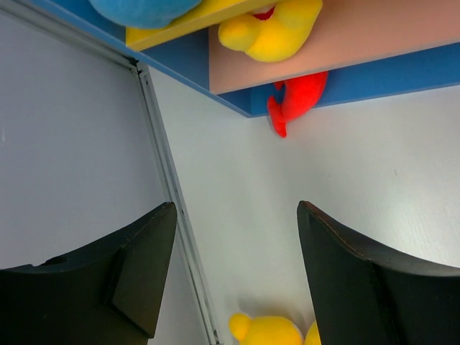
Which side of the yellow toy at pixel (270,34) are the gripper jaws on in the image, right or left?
left
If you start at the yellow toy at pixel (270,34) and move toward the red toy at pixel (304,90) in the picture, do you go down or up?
down
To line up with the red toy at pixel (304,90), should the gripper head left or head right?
right
